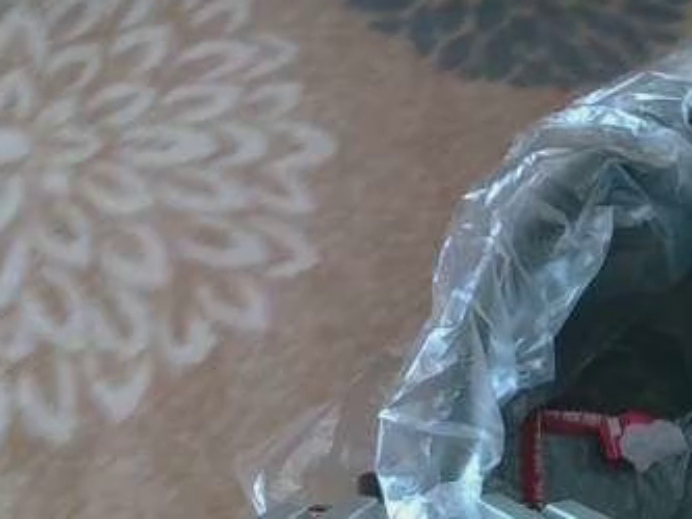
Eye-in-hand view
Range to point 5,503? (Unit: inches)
17.9 inches.
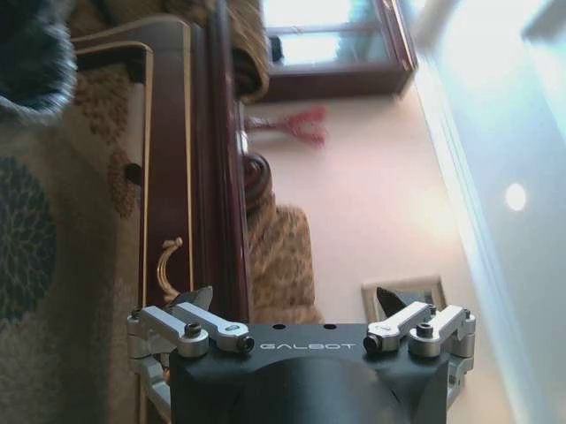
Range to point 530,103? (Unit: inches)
95.0 inches.
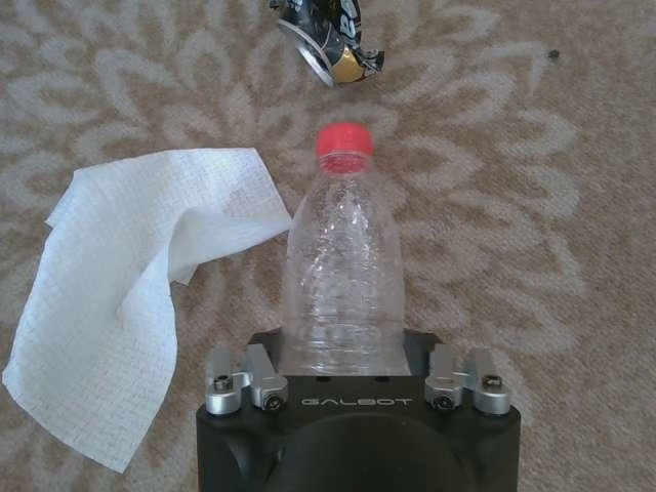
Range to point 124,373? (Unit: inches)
8.8 inches.
